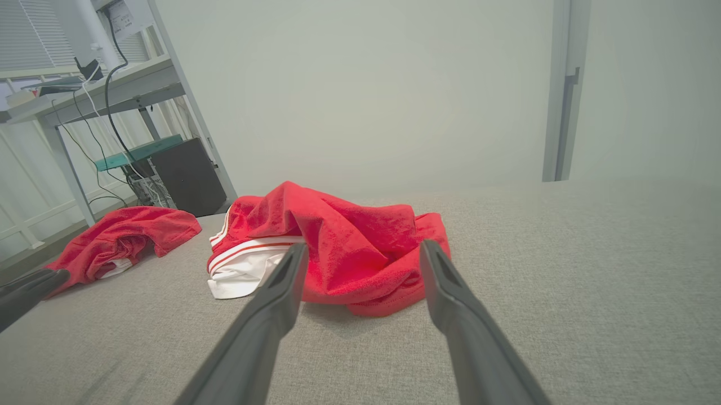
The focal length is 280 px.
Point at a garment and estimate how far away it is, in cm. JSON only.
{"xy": [364, 239], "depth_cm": 25.1}
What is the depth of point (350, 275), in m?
0.235
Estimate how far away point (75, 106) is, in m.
1.004
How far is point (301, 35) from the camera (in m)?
0.665
